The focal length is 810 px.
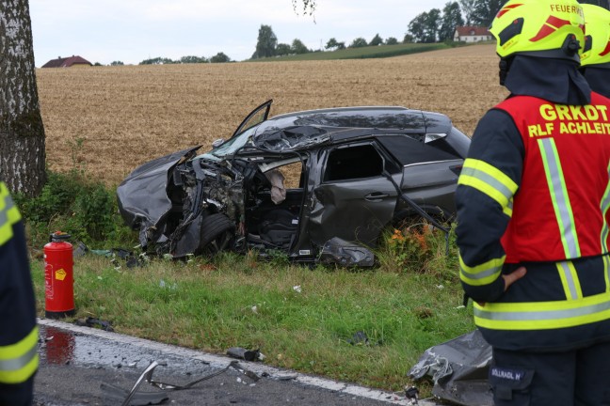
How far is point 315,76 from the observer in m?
41.4

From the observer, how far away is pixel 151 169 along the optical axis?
29.0 feet

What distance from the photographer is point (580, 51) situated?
2.75 meters

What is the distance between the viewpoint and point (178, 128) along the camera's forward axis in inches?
877

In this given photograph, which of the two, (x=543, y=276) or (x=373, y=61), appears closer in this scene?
(x=543, y=276)

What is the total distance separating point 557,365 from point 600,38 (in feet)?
9.60

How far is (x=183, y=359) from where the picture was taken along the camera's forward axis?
210 inches

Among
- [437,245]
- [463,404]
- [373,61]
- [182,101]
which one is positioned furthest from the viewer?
[373,61]

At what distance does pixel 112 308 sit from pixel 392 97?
2506 centimetres

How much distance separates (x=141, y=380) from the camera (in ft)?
14.3

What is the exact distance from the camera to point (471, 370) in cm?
446

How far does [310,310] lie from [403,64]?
44.9 meters

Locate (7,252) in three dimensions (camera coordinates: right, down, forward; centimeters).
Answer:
(-65, 11, 176)

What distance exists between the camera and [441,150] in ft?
26.3

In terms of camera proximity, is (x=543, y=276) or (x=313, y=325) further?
(x=313, y=325)

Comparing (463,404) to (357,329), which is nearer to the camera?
(463,404)

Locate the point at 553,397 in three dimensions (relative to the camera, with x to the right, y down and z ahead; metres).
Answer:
(0.77, 0.60, 2.50)

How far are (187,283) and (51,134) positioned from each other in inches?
601

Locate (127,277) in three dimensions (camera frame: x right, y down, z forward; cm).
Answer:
(-161, 68, 731)

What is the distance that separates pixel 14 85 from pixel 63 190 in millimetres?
1347

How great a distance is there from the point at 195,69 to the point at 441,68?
15.2 metres

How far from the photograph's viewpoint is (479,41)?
79.7 m

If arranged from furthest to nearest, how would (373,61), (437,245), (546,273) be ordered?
1. (373,61)
2. (437,245)
3. (546,273)
